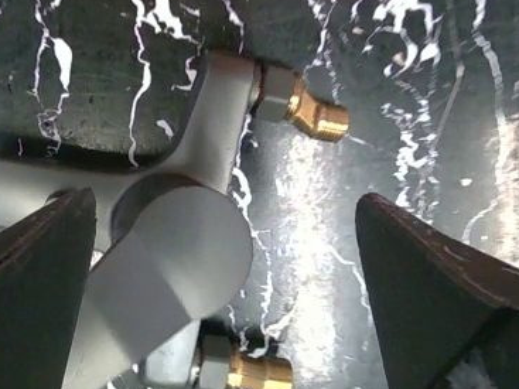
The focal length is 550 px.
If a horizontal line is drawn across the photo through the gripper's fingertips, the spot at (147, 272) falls below it.
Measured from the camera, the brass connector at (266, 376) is 28 centimetres away.
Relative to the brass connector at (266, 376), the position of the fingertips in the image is higher.
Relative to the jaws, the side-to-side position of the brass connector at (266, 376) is 2 centimetres right.
